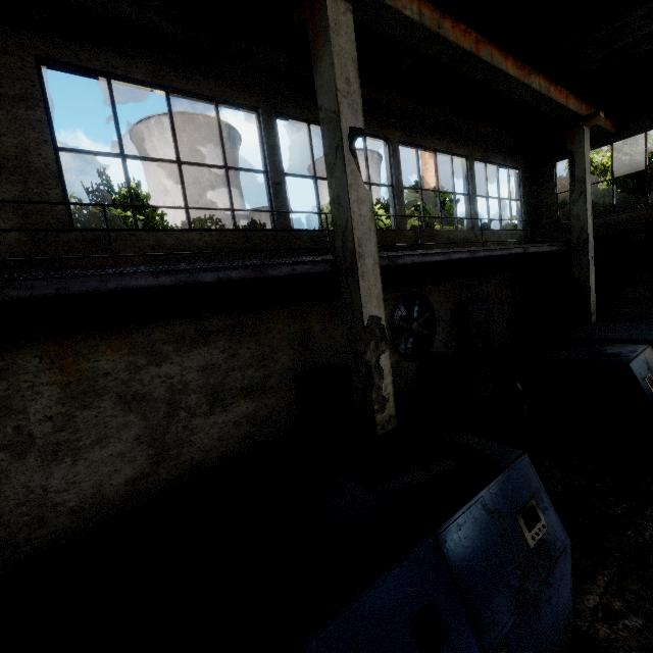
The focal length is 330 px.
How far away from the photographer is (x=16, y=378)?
4.90 m

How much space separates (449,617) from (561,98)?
40.3 feet

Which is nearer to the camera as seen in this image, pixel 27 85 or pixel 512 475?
pixel 512 475

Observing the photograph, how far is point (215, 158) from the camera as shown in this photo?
239 ft

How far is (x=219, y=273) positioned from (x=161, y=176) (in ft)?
266

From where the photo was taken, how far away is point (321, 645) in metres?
1.63

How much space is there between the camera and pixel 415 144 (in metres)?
10.1

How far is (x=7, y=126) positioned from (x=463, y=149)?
1220cm

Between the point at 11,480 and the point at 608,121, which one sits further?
the point at 608,121

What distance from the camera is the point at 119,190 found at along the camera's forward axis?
14.3 metres

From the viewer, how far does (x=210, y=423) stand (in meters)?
6.58

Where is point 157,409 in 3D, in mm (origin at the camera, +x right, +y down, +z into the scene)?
(-3113, 1533, 6020)

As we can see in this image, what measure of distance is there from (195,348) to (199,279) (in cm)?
267

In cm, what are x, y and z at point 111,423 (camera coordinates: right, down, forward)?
(-369, 167, 561)

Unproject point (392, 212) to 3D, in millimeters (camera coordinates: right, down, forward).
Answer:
(1986, -3433, 9852)

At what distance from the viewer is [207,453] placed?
21.5ft

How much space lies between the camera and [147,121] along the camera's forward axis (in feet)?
224

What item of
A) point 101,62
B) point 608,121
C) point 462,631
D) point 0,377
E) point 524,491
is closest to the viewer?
point 462,631

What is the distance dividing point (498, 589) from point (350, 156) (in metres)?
5.04

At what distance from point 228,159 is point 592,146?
77.6 m

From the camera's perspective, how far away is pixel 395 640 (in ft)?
5.93

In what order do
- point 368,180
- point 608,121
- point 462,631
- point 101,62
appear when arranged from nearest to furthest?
point 462,631
point 101,62
point 368,180
point 608,121

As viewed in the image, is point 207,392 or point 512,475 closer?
point 512,475
